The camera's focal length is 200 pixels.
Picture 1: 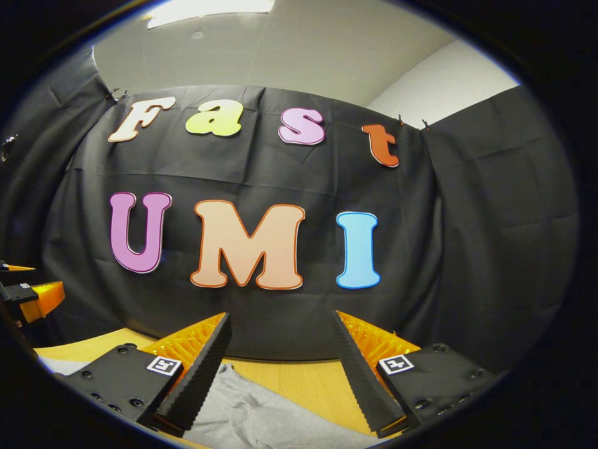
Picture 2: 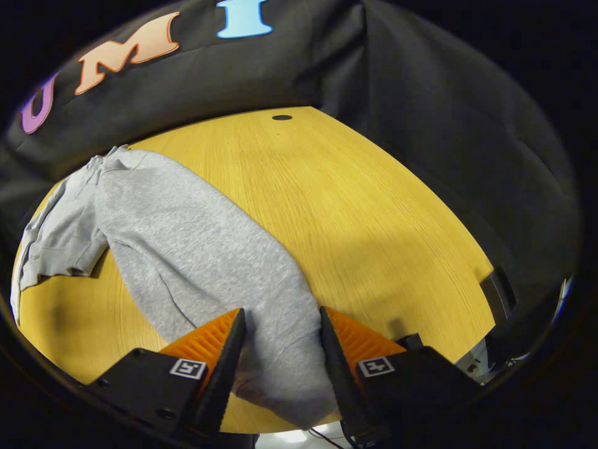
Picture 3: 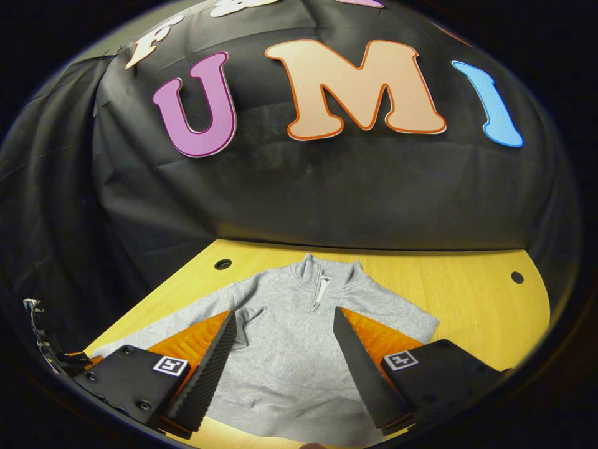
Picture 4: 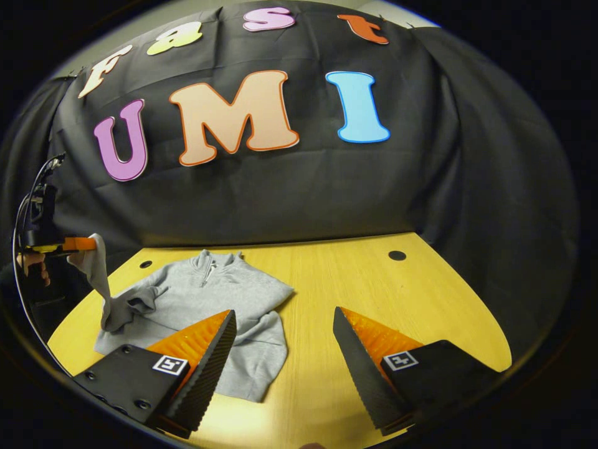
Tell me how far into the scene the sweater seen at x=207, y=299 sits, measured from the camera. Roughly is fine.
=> About 375 millimeters from the camera.
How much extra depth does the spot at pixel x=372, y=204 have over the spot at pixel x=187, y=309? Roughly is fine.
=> The gap is 263 millimeters.
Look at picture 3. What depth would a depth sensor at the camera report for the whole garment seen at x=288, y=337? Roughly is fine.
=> It's roughly 303 millimeters from the lens.
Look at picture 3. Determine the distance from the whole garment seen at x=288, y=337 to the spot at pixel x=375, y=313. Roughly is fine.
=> roughly 160 millimeters
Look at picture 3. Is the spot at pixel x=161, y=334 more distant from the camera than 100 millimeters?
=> Yes
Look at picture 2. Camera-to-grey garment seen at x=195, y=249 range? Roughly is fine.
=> 173 millimeters from the camera.
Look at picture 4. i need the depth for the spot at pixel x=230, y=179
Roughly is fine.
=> 578 millimeters, roughly.
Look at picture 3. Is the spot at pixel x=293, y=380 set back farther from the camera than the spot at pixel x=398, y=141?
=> No
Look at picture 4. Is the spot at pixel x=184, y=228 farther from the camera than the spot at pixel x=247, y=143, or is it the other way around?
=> The spot at pixel x=184, y=228, by depth.
